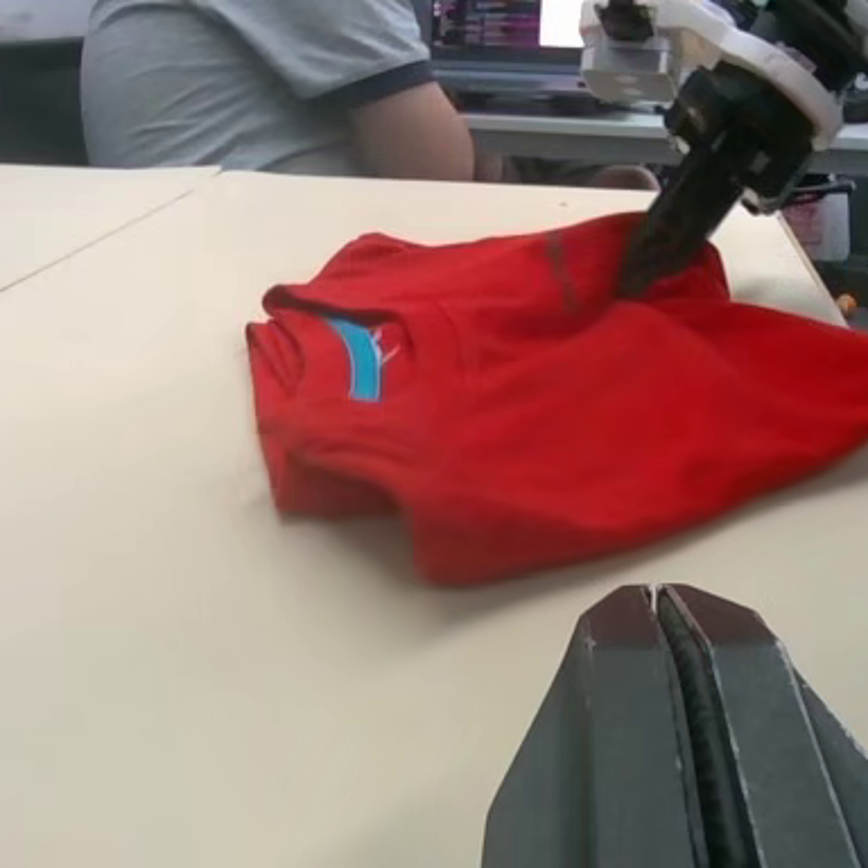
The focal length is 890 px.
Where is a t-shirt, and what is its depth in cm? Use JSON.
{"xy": [238, 84], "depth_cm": 87.5}
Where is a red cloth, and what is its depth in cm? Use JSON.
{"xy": [550, 423], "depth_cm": 27.6}
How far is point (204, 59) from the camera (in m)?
0.872
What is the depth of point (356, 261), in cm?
41.4
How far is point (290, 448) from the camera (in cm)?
25.1
